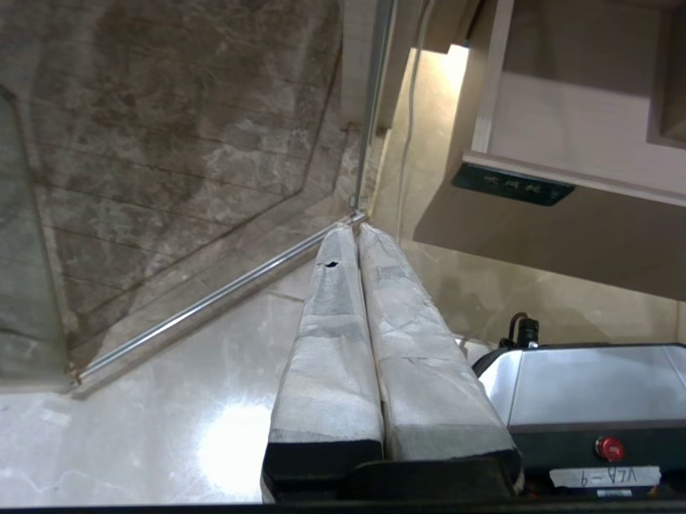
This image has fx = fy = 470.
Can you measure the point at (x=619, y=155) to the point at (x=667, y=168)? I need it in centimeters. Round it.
About 6 cm
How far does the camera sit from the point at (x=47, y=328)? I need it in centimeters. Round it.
About 64 cm
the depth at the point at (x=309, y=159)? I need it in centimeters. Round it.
About 82 cm
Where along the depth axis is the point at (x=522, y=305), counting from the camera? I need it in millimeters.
About 778 mm
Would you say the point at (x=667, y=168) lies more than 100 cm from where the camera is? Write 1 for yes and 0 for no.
0
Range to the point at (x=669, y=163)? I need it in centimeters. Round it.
About 60 cm
